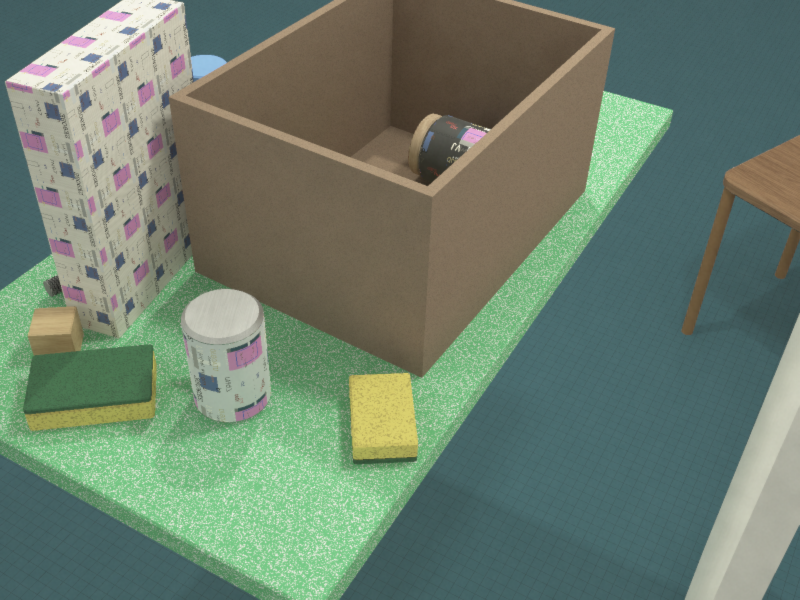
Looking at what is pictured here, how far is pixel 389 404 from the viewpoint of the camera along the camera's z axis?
2.902 ft

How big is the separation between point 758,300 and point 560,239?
1.527m

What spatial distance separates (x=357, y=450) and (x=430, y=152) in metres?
0.439

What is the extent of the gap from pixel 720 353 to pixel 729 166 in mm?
874

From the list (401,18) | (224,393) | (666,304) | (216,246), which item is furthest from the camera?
(666,304)

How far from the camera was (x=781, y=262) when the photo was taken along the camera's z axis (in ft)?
8.214

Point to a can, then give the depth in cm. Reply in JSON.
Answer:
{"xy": [227, 354], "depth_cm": 83.5}

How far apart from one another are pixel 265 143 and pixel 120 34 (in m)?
0.169

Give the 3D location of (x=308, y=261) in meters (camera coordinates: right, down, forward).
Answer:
(-0.091, -0.038, 0.944)

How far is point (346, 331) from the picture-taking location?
0.974 metres

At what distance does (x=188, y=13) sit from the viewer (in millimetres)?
3677

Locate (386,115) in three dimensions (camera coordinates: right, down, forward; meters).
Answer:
(-0.018, -0.252, 1.289)

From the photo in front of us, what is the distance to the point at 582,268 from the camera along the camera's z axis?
8.344 ft

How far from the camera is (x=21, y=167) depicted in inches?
111.88

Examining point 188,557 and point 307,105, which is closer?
point 188,557

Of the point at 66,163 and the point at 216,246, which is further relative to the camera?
the point at 216,246

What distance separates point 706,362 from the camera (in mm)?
2282

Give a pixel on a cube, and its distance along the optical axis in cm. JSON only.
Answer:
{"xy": [55, 330], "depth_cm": 92.8}

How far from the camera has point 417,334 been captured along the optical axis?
0.915 m
